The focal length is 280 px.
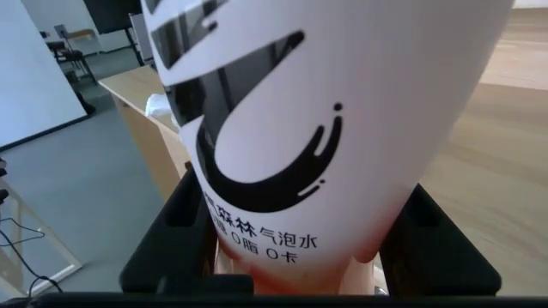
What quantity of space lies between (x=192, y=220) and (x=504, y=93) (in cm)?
66.0

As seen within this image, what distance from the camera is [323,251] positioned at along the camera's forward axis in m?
0.072

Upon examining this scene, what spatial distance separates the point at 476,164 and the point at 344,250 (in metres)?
0.400

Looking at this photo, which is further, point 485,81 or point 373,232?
point 485,81

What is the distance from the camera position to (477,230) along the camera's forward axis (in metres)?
0.294

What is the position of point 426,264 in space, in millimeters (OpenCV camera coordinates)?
(38, 27, 69)

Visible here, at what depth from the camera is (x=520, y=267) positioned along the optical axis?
25.5 cm

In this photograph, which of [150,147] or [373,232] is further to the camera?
[150,147]

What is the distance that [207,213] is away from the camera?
0.277ft

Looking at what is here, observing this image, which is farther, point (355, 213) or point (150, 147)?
point (150, 147)

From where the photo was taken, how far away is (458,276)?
66 mm

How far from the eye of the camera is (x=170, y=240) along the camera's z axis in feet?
0.244

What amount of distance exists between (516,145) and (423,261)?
45.2cm

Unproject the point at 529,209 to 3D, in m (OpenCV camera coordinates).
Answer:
(0.279, 0.061, 0.304)

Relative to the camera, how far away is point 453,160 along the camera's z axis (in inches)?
15.46

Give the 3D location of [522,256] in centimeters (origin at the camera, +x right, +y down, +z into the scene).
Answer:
(23.4, 9.6, 26.3)

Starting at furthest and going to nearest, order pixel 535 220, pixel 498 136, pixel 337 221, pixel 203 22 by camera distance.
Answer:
pixel 498 136 → pixel 535 220 → pixel 337 221 → pixel 203 22

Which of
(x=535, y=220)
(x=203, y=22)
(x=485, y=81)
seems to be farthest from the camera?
(x=485, y=81)

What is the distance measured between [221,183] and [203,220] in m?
0.023

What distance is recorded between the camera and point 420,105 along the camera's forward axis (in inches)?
1.95

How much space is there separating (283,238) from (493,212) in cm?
34.4

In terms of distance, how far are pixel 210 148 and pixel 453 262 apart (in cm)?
6.6

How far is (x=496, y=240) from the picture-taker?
281 mm
